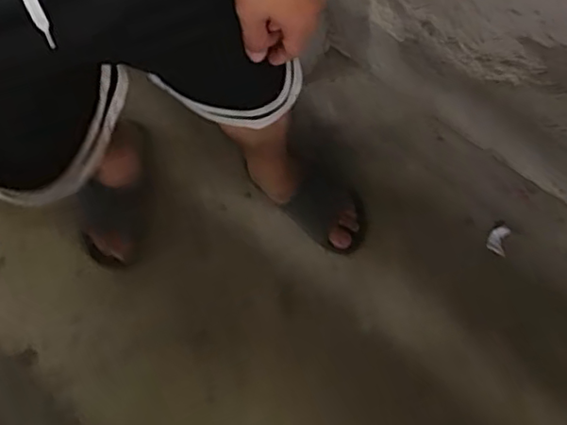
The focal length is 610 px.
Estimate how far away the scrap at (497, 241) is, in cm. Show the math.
Endpoints: (504, 224), (496, 254)
True size ≈ 5.9 cm
Size in the image = √((504 − 496)² + (254 − 224)²) = 31 px
Distance = focal length × true size / size in the image = 610 × 5.9 / 31 = 116.1 cm
